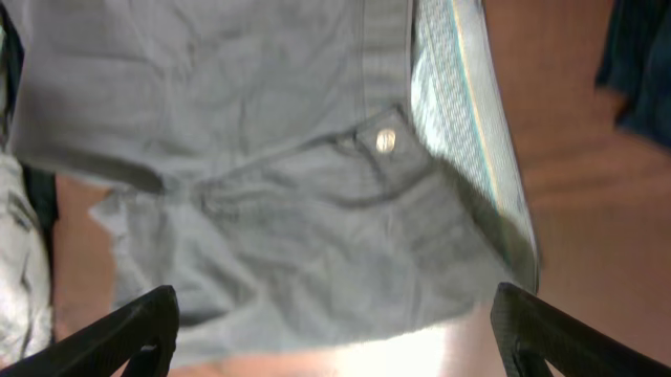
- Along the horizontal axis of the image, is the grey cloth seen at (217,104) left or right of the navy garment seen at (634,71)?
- left
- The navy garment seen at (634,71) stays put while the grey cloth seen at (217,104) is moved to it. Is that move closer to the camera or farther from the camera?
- closer
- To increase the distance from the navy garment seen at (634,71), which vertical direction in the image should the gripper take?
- down
